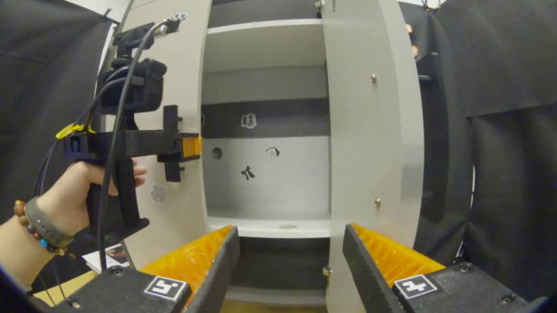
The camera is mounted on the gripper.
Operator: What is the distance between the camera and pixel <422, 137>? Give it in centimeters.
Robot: ~10.1 cm
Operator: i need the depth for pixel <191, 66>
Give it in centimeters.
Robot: ~35.4 cm
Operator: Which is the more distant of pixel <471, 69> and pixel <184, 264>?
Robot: pixel <471, 69>
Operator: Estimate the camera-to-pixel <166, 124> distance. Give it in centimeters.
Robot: ~33.5 cm
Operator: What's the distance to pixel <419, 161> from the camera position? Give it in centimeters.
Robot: ~10.3 cm
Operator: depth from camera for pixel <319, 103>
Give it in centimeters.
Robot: ~58.0 cm
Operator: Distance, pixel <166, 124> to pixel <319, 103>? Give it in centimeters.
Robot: ~39.5 cm
